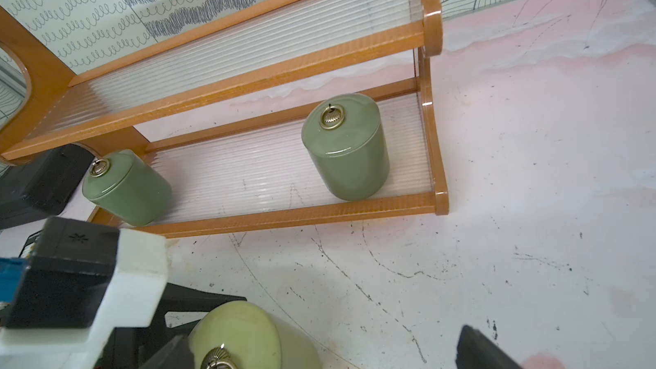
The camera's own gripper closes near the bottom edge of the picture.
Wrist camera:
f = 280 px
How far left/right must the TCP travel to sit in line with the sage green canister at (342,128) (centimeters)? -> 1.4 centimeters to the right
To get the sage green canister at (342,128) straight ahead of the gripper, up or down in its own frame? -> up
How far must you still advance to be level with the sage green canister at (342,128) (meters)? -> 0.173 meters
